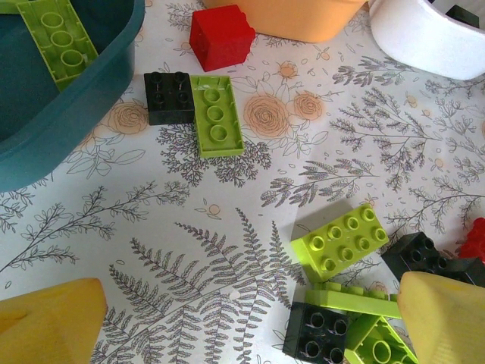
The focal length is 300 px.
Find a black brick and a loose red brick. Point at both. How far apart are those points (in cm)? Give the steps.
Black brick: pixel (168, 96), depth ≈ 20.4 cm
Loose red brick: pixel (221, 36), depth ≈ 21.8 cm
Gap in the image plane ≈ 6.0 cm
Depth gap = 21.8 - 20.4 = 1.4 cm
Total distance = √(gap in the image plane² + depth gap²) = √(6.0² + 1.4²) = 6.2 cm
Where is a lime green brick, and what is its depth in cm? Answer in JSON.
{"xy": [217, 116], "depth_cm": 22.2}
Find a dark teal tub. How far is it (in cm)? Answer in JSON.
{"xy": [45, 145], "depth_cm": 14.8}
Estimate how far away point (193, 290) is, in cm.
18.6
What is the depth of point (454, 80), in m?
0.324
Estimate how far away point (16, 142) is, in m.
0.125
